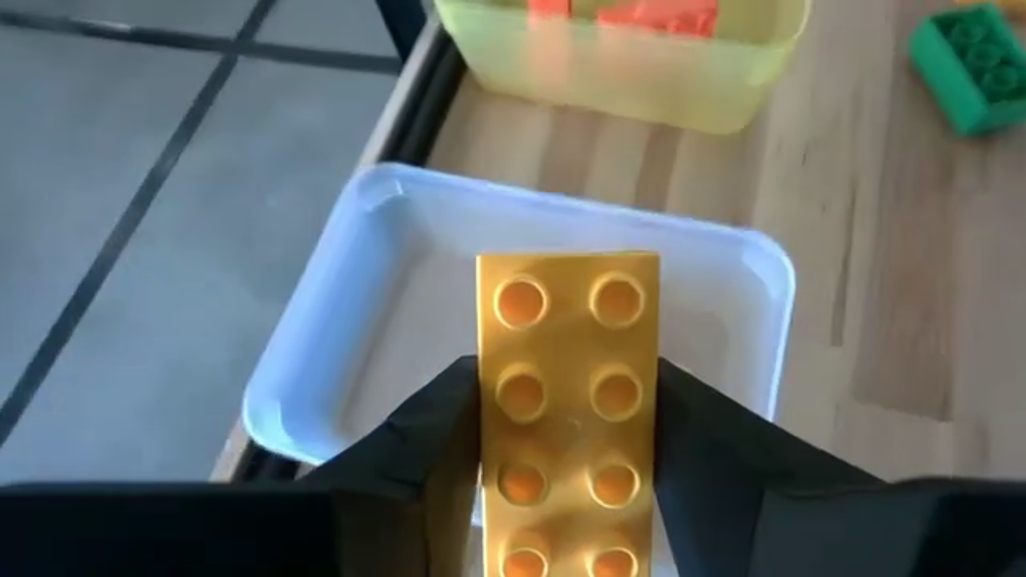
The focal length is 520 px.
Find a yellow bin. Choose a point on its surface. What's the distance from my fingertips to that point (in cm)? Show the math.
Where the fingertips would meet: pixel (564, 383), depth ≈ 11.0 cm
Yellow bin: pixel (682, 80), depth ≈ 26.1 cm
Ahead = object depth - fingertip depth = 26.1 - 11.0 = 15.1 cm
Right of the fingertips ≈ 7.3 cm
Down from the fingertips ≈ -12.6 cm
Distance = sqrt(ahead^2 + right^2 + down^2) = sqrt(15.1^2 + 7.3^2 + (-12.6)^2) = 21.0 cm
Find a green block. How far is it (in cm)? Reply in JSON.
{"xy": [967, 50], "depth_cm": 26.2}
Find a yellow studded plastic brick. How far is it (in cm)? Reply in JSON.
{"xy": [568, 305], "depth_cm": 9.0}
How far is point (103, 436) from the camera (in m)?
1.24
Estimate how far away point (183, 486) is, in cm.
3.6
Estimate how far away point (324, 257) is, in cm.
23.9
